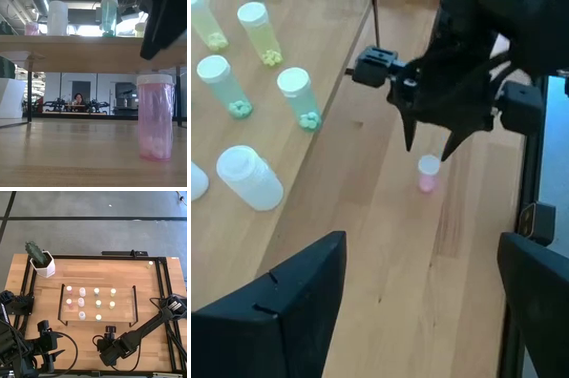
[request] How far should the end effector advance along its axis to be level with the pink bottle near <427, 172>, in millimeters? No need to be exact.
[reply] 297
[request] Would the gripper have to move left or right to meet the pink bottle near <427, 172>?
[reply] right
